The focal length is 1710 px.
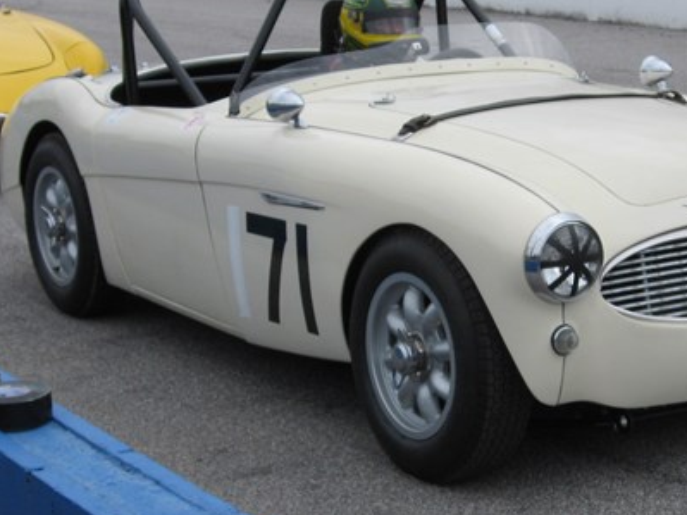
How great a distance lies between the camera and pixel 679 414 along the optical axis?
466 cm

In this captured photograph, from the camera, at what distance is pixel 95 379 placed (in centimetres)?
578

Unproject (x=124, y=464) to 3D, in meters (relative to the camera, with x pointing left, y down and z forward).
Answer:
(0.43, 0.41, 3.38)

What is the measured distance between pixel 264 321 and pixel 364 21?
145cm

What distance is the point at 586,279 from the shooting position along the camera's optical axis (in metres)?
4.22

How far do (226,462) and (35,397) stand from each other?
4.56ft

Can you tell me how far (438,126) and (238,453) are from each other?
3.63 feet

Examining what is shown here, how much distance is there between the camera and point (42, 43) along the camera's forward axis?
9935 mm

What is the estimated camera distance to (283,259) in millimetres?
5059

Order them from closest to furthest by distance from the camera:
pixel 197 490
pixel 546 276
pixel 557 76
pixel 197 490
pixel 546 276
pixel 557 76

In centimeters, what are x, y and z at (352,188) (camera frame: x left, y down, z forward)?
(-2, -19, 475)

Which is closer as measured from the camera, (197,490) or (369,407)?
(197,490)

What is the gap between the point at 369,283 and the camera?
465 centimetres

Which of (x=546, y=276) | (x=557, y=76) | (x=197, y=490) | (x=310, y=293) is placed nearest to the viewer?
(x=197, y=490)

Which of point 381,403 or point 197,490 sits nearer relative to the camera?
point 197,490

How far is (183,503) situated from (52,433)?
0.48 metres

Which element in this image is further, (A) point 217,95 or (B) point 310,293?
(A) point 217,95

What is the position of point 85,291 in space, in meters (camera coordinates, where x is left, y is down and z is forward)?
(0.96, 0.13, 6.40)

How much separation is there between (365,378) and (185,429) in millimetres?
742

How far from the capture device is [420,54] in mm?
5984

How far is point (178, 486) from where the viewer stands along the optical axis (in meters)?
3.28

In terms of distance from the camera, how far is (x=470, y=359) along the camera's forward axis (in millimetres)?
4309

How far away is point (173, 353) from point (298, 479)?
1451 millimetres
